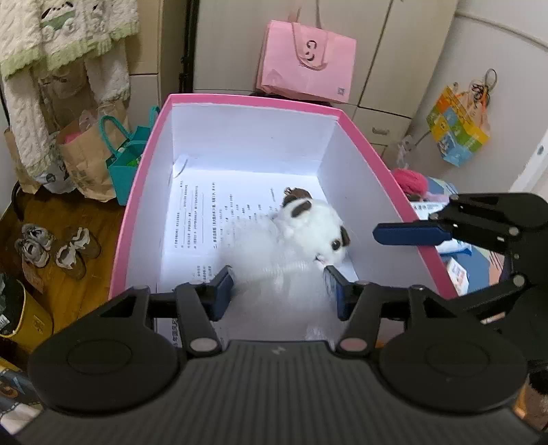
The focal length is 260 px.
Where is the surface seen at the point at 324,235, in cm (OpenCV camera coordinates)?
(3.8, 2.0, 20.3)

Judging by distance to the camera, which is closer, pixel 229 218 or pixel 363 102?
pixel 229 218

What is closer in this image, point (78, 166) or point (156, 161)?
point (156, 161)

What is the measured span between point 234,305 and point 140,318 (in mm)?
56

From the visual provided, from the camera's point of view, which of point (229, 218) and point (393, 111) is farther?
point (393, 111)

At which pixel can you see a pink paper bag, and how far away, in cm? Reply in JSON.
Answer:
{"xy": [304, 65], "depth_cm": 75.5}

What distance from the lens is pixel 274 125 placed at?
0.949 feet

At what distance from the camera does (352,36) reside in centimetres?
78.4

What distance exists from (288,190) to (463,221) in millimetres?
217

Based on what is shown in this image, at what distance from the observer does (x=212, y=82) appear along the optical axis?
862 millimetres

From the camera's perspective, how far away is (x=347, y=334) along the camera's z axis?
0.064 metres

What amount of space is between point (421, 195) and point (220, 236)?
27.3 centimetres

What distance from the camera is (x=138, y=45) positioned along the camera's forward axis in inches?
29.93

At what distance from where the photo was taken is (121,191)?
2.584 feet

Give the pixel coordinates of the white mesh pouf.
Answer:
(274, 274)

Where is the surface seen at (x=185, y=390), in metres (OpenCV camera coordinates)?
(-0.019, 0.037, 0.041)

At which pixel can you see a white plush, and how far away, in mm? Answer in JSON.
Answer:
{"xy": [308, 226], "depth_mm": 203}

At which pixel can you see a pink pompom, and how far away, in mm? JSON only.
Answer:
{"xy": [409, 180], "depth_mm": 322}

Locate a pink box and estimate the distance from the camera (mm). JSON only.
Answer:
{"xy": [239, 101], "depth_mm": 260}

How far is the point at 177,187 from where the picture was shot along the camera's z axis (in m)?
0.292

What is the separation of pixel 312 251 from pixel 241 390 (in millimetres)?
161

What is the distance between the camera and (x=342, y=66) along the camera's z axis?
30.28 inches
